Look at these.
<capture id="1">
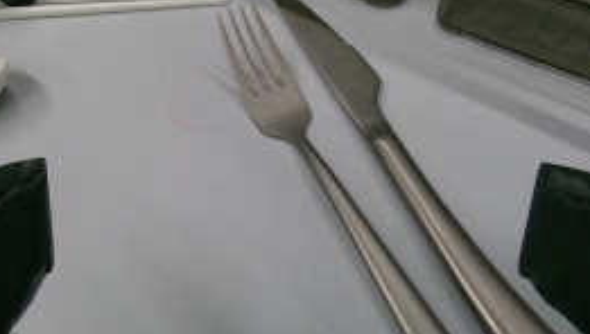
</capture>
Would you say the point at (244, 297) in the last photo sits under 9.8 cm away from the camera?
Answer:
No.
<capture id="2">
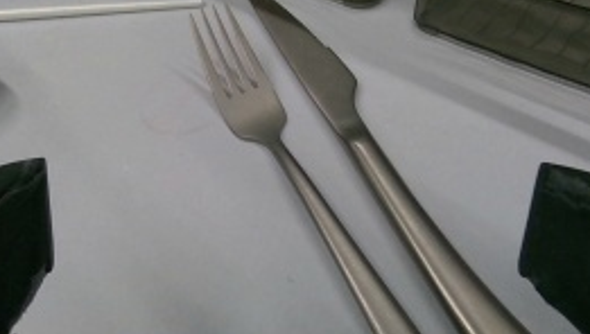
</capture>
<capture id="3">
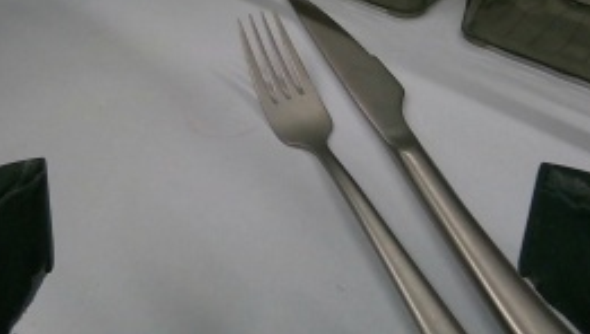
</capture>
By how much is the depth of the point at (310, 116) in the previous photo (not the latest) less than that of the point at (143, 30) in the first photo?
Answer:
5.6 cm.
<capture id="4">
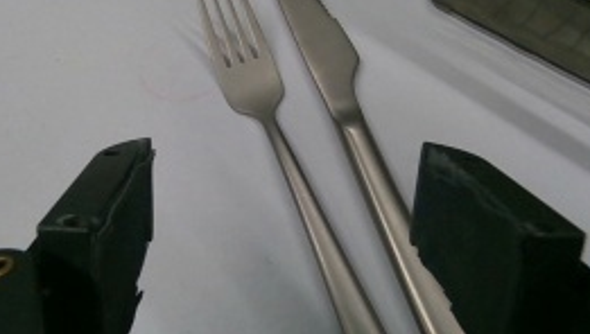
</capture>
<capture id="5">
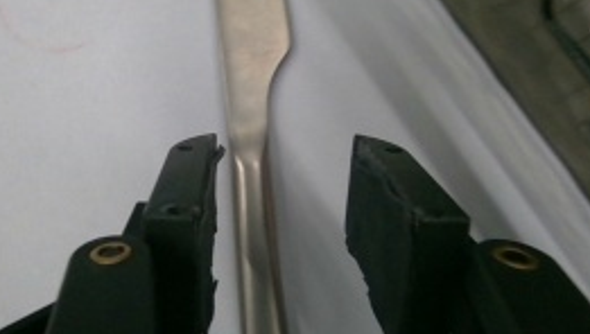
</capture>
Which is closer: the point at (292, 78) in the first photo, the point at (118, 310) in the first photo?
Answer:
The point at (118, 310) in the first photo.
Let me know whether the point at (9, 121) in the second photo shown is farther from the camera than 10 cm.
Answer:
Yes.
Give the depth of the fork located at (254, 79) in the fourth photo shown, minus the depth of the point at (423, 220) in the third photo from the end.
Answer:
2.8 cm.
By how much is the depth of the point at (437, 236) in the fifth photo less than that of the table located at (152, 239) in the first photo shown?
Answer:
9.7 cm.
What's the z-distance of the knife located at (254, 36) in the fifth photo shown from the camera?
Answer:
Roughly 13.9 cm.
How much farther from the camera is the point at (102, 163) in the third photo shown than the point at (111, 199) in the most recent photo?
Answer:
6.1 cm.
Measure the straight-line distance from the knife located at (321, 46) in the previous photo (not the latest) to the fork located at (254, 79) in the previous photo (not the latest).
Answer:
Roughly 3.1 cm.
